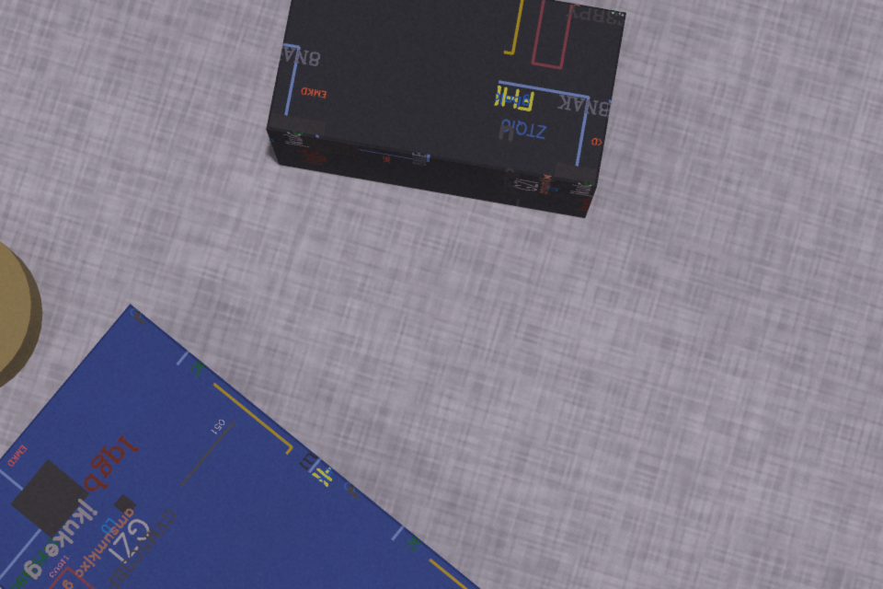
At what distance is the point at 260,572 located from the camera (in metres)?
0.608

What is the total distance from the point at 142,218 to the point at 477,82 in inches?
4.90

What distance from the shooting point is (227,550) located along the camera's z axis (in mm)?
609

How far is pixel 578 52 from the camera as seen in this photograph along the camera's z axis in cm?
61.8

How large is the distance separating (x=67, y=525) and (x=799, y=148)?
0.263 meters

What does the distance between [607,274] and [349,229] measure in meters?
0.085

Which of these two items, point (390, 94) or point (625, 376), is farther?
point (625, 376)

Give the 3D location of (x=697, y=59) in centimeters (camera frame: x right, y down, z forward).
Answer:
(8.4, -7.7, 67.2)

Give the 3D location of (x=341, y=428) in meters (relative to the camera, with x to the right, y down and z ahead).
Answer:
(-0.032, 0.043, 0.653)

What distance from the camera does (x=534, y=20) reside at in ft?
2.034

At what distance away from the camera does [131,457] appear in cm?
61.3

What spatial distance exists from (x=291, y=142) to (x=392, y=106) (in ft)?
0.114

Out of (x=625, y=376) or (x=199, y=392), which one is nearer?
(x=199, y=392)

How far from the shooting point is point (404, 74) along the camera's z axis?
0.617 m

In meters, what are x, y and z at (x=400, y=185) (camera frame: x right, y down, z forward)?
(-0.013, -0.035, 0.663)

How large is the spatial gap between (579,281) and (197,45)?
148 mm

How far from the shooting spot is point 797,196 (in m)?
0.665

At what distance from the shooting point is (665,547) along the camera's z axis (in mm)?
648

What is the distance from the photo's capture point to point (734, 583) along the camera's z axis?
64.6 cm

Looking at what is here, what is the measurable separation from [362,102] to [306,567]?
0.140 meters
